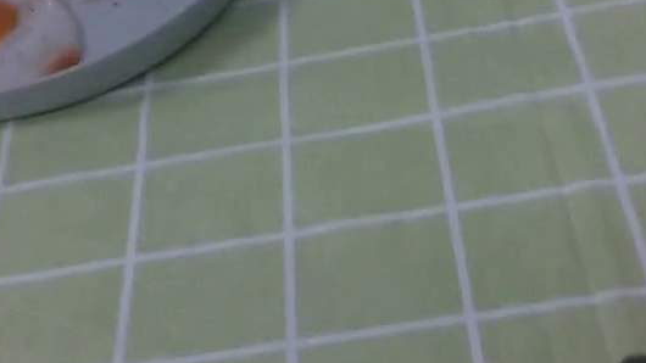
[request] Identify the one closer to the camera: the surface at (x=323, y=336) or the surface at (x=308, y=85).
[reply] the surface at (x=323, y=336)
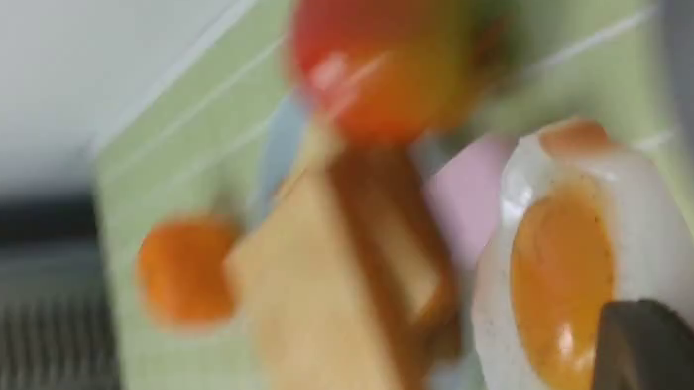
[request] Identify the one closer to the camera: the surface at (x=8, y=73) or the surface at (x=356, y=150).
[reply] the surface at (x=356, y=150)
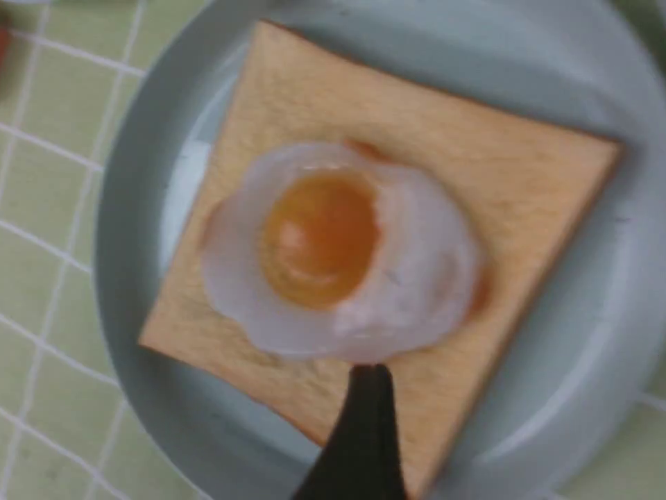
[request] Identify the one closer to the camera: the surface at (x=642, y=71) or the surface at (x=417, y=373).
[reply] the surface at (x=642, y=71)
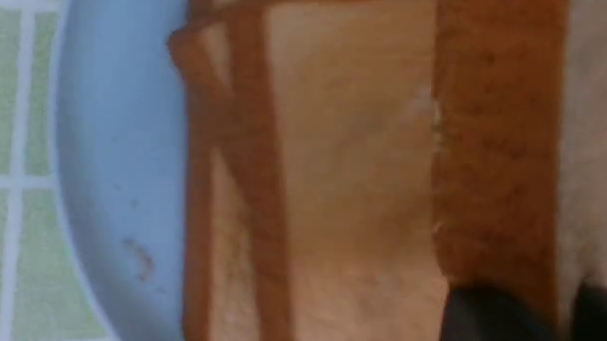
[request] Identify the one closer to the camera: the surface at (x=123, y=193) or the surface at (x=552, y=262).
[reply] the surface at (x=552, y=262)
